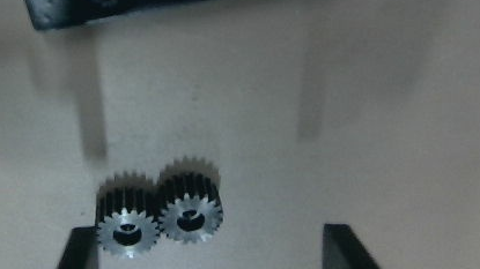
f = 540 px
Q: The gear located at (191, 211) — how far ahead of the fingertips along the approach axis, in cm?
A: 1.7 cm
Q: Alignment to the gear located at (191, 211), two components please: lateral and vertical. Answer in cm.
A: 0.5 cm to the left / 0.5 cm up
